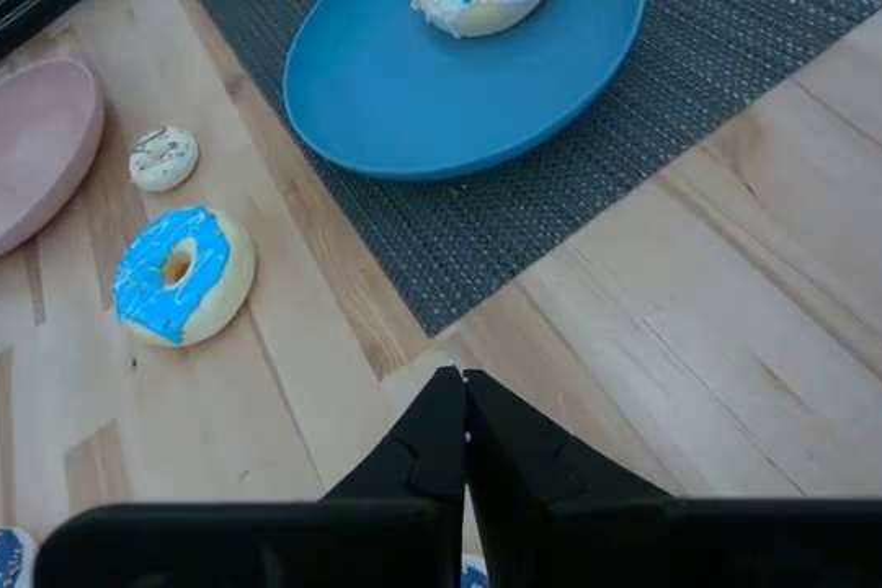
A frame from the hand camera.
* **larger camera distance the teal-iced cream donut at x=185, y=271 or the white donut at x=164, y=160:** The white donut.
* **the white donut at x=164, y=160 width (real):** 4.9 cm.
* **the plate at x=417, y=105 depth value:** 30.3 cm.
